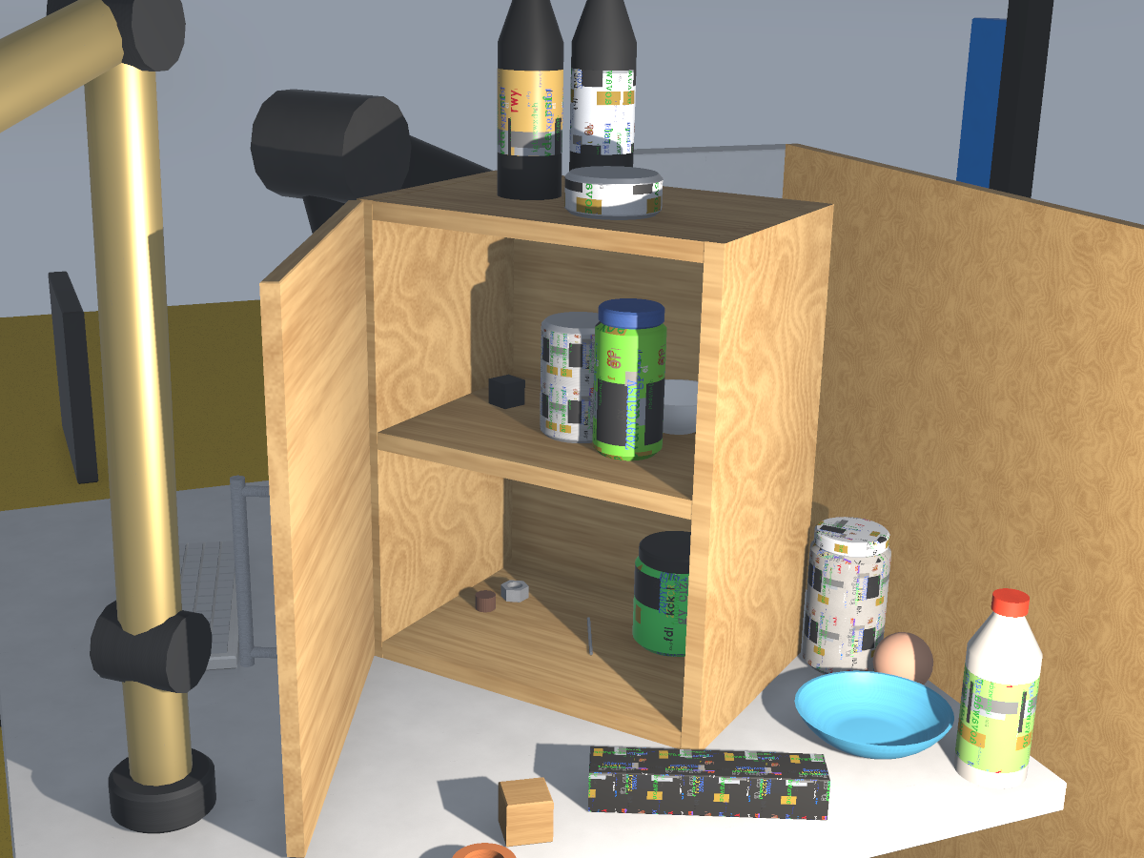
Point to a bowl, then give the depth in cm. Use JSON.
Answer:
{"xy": [873, 713], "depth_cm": 136.1}

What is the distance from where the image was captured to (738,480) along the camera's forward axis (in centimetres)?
126.3

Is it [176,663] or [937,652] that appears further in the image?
[937,652]

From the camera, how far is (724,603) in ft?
4.212

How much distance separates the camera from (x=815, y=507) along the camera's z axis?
6.983 feet

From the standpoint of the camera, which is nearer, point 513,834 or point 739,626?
point 513,834

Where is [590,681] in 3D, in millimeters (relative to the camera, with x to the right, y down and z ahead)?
(18, 238, 1385)

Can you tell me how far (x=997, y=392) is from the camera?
1.721m

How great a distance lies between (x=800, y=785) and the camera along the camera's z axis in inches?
46.84

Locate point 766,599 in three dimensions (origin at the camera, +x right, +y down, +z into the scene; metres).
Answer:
(0.182, 0.159, 1.374)

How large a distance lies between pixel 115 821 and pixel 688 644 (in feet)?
1.612

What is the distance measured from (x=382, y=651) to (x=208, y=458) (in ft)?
8.368

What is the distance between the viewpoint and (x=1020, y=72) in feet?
11.856

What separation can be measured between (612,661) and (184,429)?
291.8 centimetres

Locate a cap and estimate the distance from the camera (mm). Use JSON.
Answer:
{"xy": [485, 601], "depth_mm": 1521}

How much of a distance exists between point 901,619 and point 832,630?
1.866ft

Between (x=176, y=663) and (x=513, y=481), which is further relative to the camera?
(x=513, y=481)

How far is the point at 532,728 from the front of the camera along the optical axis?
1.332 meters

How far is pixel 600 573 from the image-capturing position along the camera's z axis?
159.1 centimetres
